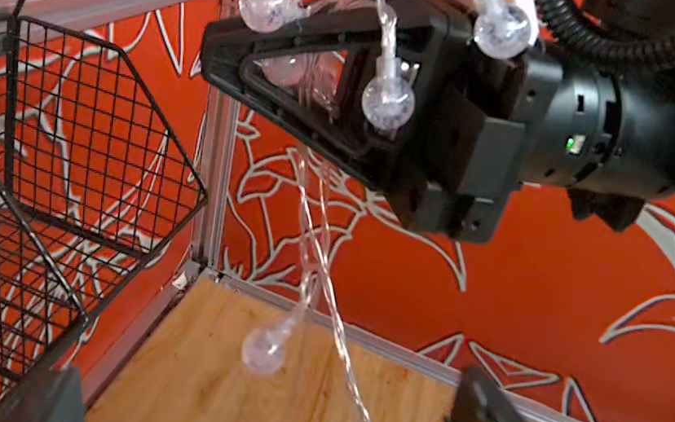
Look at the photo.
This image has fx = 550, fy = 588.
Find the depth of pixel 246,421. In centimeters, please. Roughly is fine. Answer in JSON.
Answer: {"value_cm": 61}
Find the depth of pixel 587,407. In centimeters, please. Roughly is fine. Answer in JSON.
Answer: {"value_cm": 80}
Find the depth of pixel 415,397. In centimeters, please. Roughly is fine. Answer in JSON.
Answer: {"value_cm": 69}
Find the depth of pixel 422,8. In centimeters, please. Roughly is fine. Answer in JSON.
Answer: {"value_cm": 20}
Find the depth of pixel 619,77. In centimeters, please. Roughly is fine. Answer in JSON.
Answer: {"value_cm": 21}
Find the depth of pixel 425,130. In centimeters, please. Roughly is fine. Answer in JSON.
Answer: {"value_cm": 22}
